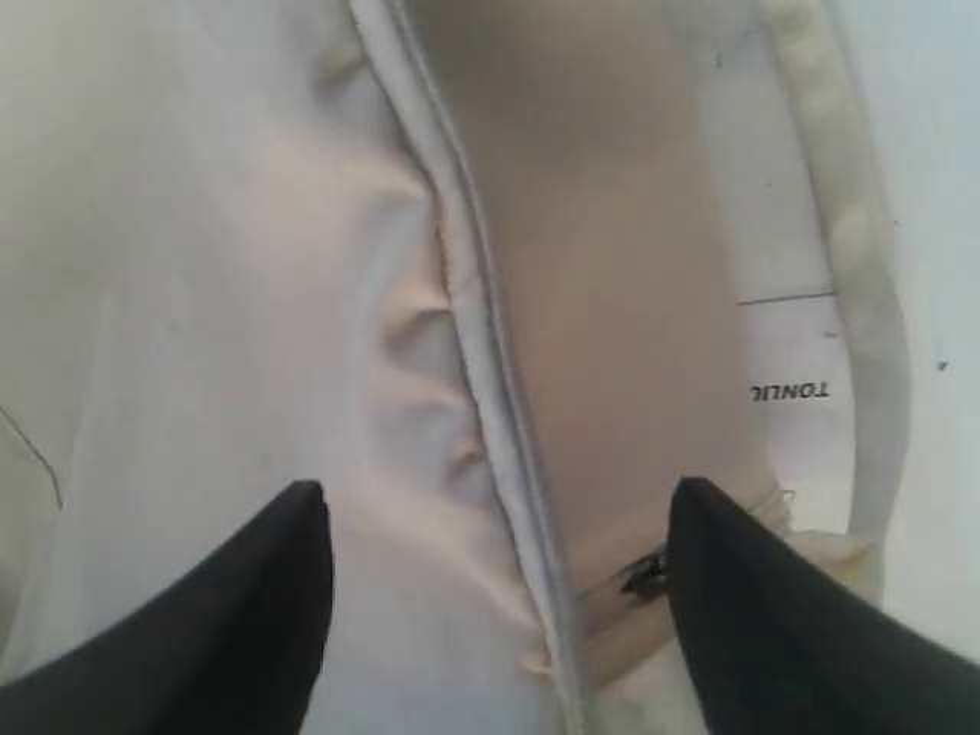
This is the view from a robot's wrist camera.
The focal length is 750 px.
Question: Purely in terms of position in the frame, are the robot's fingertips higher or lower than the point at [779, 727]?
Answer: higher

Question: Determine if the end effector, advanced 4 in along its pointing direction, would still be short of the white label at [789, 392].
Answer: yes

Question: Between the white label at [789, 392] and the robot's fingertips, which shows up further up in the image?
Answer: the white label at [789, 392]

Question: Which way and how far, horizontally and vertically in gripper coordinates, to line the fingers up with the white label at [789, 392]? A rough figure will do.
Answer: 4 in to the right, 2 in down

